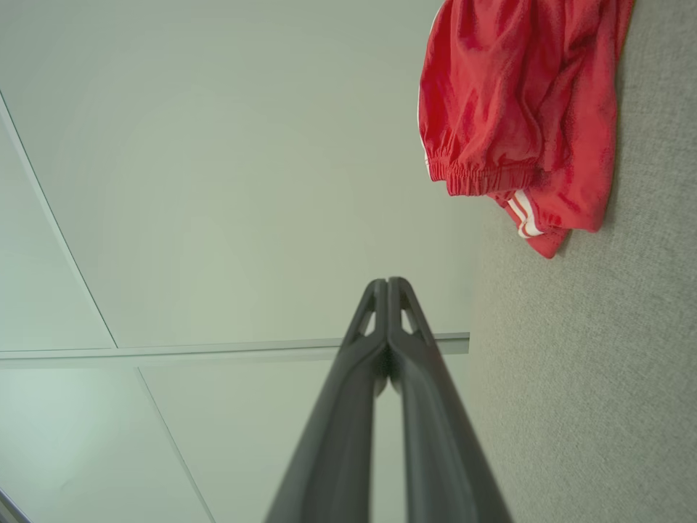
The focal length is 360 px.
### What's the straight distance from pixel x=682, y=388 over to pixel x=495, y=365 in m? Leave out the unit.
0.190

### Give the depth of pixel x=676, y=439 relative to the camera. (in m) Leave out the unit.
0.137

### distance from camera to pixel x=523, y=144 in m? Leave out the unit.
0.175

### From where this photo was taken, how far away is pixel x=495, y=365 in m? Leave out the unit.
0.317

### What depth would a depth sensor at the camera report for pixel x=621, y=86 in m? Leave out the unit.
0.146

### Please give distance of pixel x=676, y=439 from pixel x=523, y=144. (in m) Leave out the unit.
0.149

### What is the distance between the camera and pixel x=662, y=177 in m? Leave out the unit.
0.131

